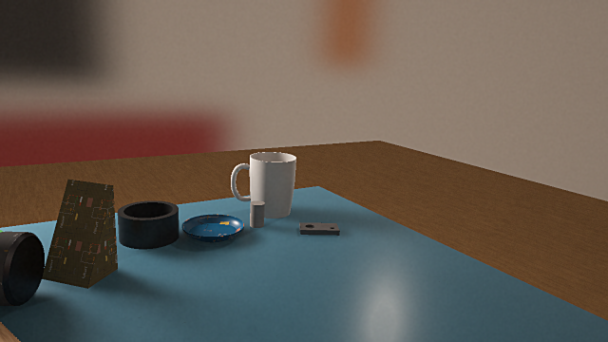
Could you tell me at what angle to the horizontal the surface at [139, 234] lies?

90°

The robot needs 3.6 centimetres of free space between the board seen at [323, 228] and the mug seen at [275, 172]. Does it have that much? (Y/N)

Y

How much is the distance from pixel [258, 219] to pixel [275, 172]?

9.3 centimetres

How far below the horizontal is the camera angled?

14°

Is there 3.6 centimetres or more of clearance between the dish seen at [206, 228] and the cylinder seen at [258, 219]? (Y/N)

N

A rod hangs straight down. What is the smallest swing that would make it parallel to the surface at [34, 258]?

0°

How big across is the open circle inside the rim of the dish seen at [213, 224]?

10.1 centimetres

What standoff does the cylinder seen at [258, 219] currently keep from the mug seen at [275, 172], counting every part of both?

2.4 centimetres

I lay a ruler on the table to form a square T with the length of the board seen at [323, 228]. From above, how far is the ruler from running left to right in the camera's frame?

84°

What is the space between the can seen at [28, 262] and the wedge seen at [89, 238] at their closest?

2.0 centimetres

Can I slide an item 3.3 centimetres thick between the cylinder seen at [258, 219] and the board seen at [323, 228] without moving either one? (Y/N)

Y

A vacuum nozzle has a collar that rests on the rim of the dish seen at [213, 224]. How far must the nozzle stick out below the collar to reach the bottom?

1.3 centimetres

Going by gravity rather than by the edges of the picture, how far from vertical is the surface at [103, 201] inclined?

25°

